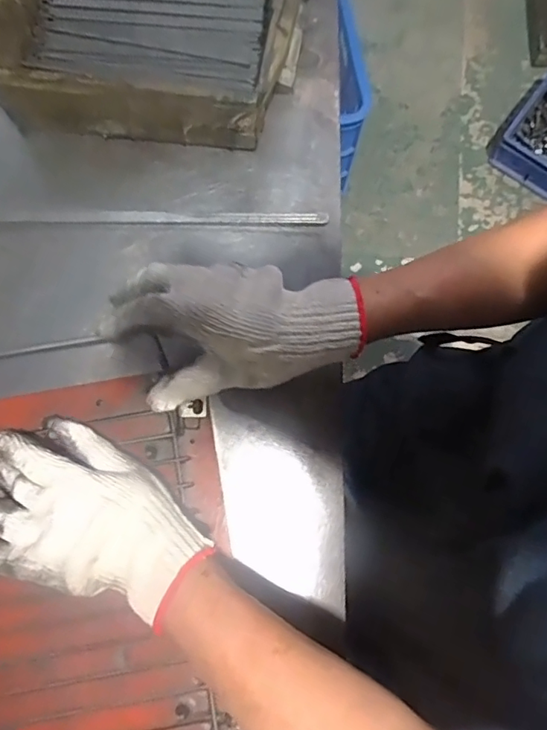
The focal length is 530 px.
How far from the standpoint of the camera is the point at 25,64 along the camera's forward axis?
0.463 metres

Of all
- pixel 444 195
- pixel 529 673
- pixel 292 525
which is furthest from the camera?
pixel 444 195

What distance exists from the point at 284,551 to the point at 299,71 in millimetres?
422

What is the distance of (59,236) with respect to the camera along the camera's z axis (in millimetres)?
450

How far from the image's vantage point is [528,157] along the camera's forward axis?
3.795 feet

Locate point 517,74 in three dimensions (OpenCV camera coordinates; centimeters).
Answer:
(59.3, -70.8, 128.9)

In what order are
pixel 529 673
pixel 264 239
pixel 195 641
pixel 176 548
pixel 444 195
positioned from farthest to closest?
pixel 444 195 > pixel 264 239 > pixel 176 548 > pixel 195 641 > pixel 529 673

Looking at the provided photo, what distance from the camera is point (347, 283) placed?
366 mm

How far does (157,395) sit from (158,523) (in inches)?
3.36

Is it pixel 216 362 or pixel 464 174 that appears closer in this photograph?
pixel 216 362

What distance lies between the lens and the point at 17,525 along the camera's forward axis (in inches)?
14.08

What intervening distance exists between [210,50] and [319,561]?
1.457 ft

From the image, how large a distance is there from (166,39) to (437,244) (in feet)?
2.862

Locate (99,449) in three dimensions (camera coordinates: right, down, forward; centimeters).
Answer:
(-12.8, 6.1, 38.4)

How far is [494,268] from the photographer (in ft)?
1.167

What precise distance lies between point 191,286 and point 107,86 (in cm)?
19.2

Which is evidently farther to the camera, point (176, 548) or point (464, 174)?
point (464, 174)

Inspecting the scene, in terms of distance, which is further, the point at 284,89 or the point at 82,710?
the point at 284,89

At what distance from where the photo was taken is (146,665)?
38.2 centimetres

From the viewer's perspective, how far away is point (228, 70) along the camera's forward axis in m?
0.461

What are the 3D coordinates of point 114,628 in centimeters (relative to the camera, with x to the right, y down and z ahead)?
(-11.6, 19.1, 38.4)

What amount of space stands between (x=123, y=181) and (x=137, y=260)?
0.075 metres

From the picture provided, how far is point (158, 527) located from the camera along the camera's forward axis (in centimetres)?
35.0
